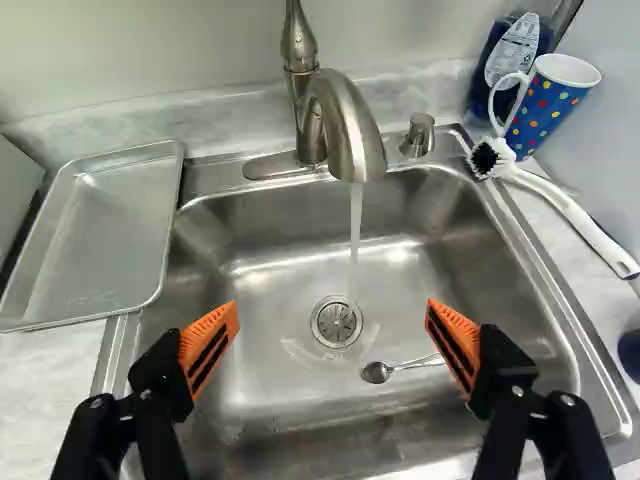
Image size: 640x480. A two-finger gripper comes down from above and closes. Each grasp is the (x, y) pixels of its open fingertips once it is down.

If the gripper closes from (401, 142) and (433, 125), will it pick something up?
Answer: Yes

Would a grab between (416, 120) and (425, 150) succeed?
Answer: Yes

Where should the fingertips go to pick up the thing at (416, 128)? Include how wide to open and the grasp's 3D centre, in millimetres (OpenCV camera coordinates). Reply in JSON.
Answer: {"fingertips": [[397, 134], [442, 137]], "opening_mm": 80, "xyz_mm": [162, -206, 429]}

